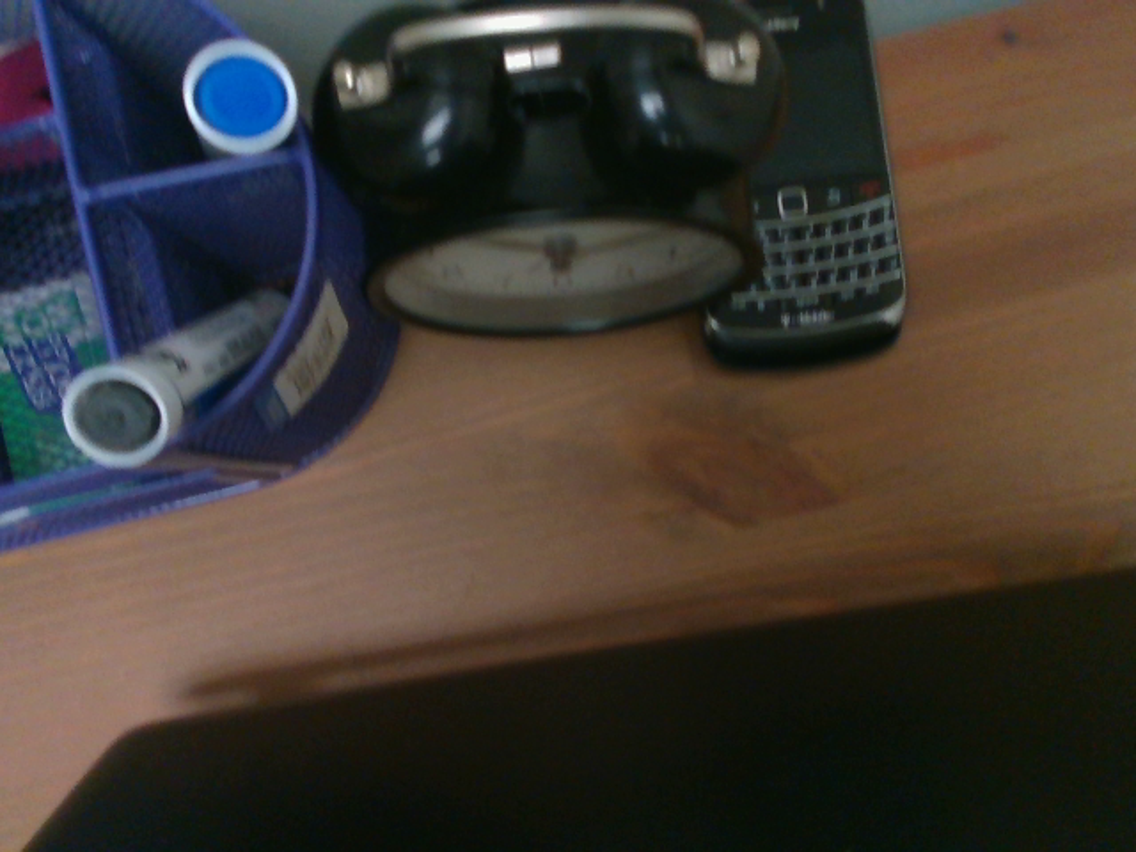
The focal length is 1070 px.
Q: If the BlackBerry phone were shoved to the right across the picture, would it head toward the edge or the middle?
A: The edge
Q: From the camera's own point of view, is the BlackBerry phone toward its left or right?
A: Right
